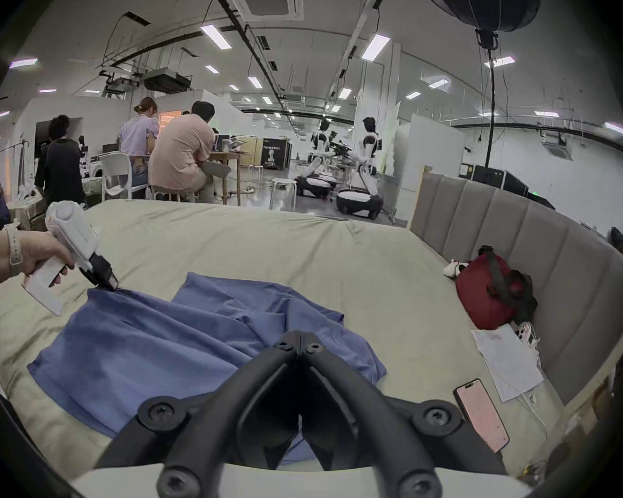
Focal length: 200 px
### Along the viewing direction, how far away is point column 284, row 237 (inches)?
About 27.1 in.

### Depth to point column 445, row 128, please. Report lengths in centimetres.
About 207.8 cm from the camera.

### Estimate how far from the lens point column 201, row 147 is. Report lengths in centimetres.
I'd estimate 115.4 cm.

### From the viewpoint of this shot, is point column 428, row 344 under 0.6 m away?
yes

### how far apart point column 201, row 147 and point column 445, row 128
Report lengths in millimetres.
Straight line: 3041 mm.

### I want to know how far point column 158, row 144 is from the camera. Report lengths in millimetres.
1056 mm, roughly.

